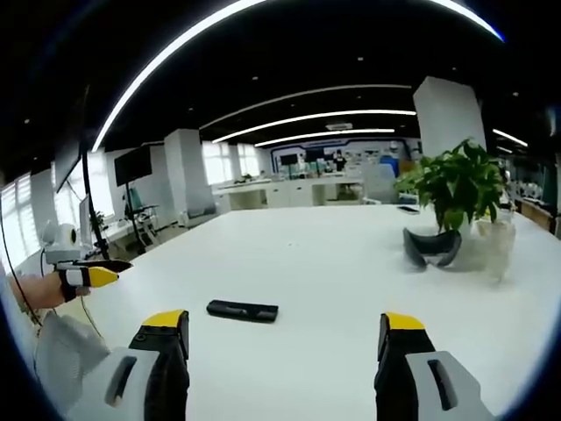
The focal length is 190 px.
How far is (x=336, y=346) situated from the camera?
0.230 m

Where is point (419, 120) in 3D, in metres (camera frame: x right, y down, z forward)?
(2.145, -1.597, 1.958)

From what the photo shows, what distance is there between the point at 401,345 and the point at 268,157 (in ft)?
16.557

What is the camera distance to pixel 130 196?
1.302 metres

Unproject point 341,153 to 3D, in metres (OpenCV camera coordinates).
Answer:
(1.458, -1.693, 4.167)

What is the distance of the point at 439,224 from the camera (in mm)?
369

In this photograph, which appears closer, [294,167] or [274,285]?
[274,285]

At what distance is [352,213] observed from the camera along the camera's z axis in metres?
0.890

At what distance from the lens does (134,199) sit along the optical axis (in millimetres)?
1367

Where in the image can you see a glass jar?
[493, 250]

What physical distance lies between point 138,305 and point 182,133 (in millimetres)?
3300

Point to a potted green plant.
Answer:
(456, 189)

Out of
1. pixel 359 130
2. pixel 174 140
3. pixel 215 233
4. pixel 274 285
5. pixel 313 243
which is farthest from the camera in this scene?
pixel 359 130

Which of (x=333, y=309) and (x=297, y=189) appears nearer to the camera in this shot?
(x=333, y=309)

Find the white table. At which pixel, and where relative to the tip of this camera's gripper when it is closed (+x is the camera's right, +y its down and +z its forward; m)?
(333, 263), offset (0.125, 0.053, 0.343)

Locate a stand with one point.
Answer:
[88,202]

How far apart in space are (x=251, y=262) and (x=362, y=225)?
1.516 feet

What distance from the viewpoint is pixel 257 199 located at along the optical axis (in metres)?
3.435

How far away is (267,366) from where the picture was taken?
211 millimetres

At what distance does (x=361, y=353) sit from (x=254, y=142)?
5043 millimetres

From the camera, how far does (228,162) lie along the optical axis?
4451mm
